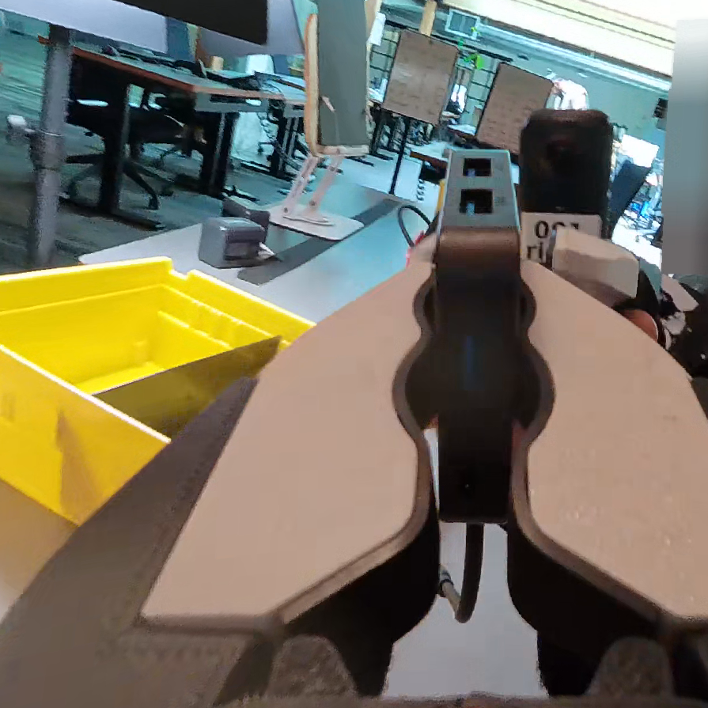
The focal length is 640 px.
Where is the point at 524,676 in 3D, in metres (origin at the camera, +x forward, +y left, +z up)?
(0.390, -0.109, -0.196)

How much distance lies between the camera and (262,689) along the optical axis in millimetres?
67

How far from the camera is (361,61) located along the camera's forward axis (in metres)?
1.30

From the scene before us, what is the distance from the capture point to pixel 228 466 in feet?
0.28

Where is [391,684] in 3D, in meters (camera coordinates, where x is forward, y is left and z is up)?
(0.373, -0.026, -0.184)

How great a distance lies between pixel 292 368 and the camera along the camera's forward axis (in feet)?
0.33

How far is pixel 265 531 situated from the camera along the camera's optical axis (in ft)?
0.25

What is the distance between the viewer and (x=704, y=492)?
0.07 meters

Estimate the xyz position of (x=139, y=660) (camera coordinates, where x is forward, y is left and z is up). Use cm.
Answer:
(6.6, 1.9, -2.8)

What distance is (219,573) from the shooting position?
0.07m

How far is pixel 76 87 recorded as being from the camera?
345.9 cm

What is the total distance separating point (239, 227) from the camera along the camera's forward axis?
90.3 centimetres
